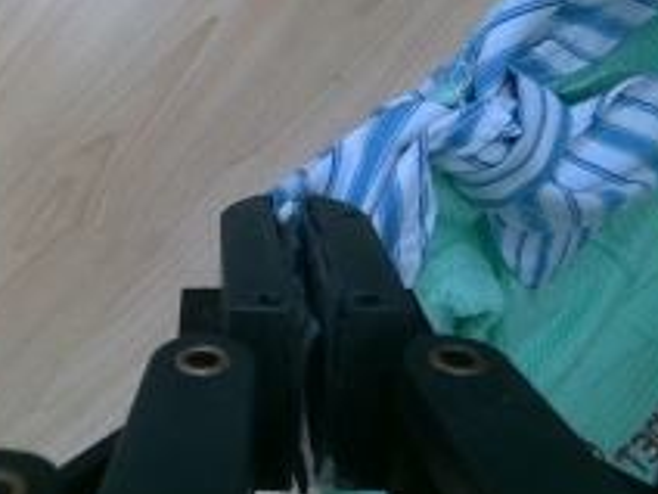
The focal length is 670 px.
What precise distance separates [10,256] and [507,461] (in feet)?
0.75

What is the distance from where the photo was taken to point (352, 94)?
0.901 ft

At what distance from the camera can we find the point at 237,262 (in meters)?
0.09

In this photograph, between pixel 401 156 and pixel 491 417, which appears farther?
pixel 401 156

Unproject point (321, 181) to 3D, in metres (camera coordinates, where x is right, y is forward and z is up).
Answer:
(-0.002, 0.102, 0.010)

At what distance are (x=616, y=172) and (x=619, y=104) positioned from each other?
0.01m

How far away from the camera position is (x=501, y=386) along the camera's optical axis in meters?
0.07

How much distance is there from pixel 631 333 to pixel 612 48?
0.419 feet

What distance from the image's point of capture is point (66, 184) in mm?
254

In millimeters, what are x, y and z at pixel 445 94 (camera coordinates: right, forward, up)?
(18, 110, 24)

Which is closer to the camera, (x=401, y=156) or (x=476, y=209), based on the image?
(x=401, y=156)

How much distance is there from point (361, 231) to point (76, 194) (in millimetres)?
194

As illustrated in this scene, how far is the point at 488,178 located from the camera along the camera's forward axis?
10.9 centimetres

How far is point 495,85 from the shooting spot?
10.9 centimetres

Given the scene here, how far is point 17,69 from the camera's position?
27.4 centimetres

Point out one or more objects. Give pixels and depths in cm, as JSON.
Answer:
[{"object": "striped cloth", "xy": [526, 144], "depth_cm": 10.6}]

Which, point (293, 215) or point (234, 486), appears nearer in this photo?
point (234, 486)

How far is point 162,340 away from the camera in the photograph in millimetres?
233
